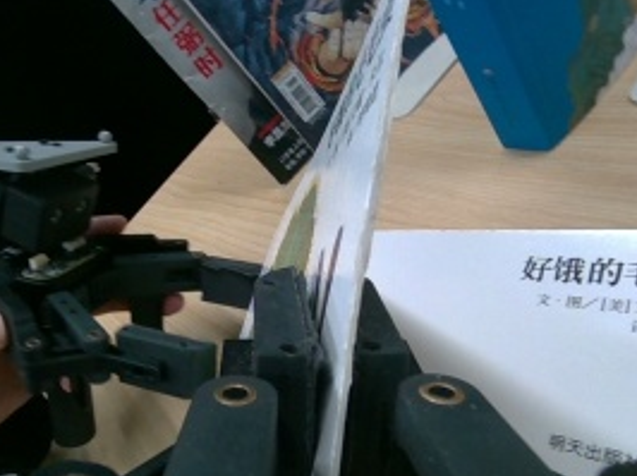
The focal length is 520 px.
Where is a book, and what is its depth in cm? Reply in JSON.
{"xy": [190, 63], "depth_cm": 35.2}
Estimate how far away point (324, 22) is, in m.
0.356
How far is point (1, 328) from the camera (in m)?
0.229
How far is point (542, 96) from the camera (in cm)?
22.7
